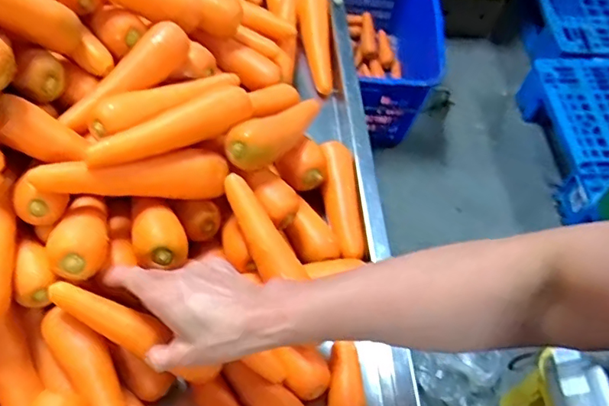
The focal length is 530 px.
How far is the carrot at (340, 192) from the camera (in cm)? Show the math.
Endpoints: (332, 140), (350, 258)
True size ≈ 13.7 cm
Size in the image = sqrt((350 - 332)^2 + (258 - 140)^2) = 119 px
Depth = focal length * true size / size in the image = 530 * 13.7 / 119 = 61.0 cm
